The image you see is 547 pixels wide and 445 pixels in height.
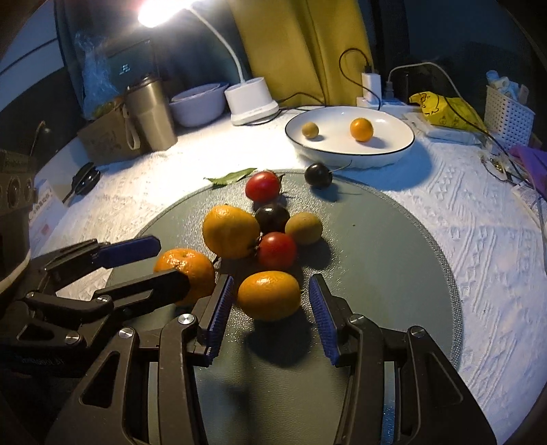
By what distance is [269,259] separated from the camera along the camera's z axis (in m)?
0.138

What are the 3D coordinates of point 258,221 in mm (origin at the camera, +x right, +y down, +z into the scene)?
(-10, -2, 168)

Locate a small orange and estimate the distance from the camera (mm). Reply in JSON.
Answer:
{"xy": [269, 295], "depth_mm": 108}

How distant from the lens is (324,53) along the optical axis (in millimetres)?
308

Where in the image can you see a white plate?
(393, 151)

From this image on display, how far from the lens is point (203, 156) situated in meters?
0.319

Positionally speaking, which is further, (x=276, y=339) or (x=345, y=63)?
(x=345, y=63)

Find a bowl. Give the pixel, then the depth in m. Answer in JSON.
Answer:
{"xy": [197, 104], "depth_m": 0.373}

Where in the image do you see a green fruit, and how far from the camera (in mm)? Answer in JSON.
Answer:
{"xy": [310, 130], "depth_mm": 269}

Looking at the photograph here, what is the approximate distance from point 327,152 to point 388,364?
19.4cm

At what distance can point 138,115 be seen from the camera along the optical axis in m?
0.310

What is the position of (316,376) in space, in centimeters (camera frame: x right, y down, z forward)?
(2.6, 8.8, 9.6)

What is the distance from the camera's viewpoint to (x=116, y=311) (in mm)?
72

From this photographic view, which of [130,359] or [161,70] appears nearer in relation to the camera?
[130,359]

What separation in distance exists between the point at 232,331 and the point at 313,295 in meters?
0.061

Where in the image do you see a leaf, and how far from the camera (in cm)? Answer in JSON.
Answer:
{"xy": [229, 178], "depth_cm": 25.2}

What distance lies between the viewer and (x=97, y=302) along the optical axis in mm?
66

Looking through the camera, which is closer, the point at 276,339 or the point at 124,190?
the point at 276,339

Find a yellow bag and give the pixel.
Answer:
(441, 106)

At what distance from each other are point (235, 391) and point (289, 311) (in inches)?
2.48

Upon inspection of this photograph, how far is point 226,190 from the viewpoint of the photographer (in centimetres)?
23.5

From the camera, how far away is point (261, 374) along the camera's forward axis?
10.3cm

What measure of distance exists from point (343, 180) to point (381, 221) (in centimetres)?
6.7
